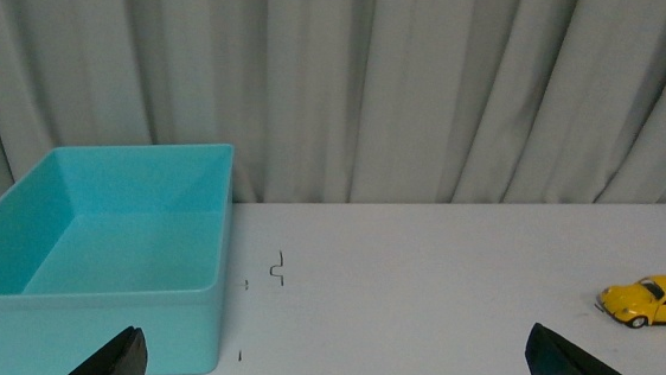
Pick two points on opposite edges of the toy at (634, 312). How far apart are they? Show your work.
True size ≈ 4.3 cm
Endpoints: (630, 285), (637, 327)
Size in pixels = sqrt((637 - 630)^2 + (327 - 285)^2) = 43 px
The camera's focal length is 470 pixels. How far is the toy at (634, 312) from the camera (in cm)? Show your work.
Distance from the camera = focal length * true size / size in pixels = 470 * 4.3 / 43 = 47.0 cm
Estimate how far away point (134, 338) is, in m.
0.09
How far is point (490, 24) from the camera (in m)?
0.52
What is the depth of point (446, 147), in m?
0.59
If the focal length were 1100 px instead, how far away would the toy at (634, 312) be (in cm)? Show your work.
Distance from the camera = focal length * true size / size in pixels = 1100 * 4.3 / 43 = 110.0 cm
